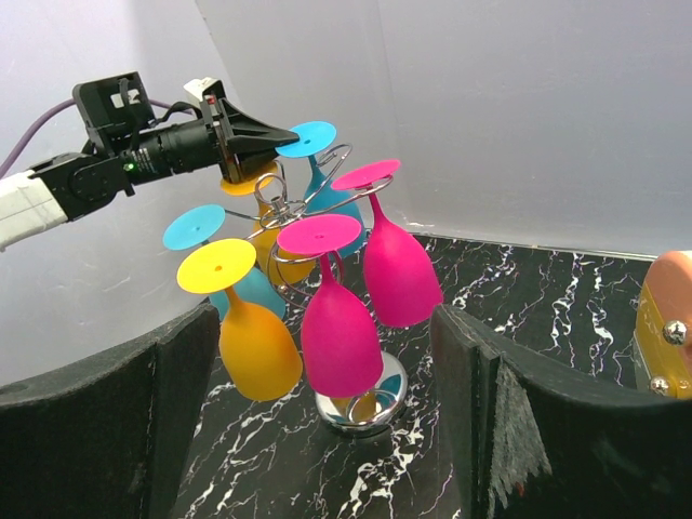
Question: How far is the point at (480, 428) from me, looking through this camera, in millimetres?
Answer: Looks like 97 mm.

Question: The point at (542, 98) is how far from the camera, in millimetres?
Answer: Estimated at 655 mm.

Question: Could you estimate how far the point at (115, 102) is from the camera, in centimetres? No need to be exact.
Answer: Its depth is about 45 cm.

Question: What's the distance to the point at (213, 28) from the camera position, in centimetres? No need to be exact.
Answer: About 93 cm from the camera.

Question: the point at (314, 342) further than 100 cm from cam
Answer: nope

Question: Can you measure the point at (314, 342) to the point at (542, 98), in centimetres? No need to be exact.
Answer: That's roughly 53 cm.

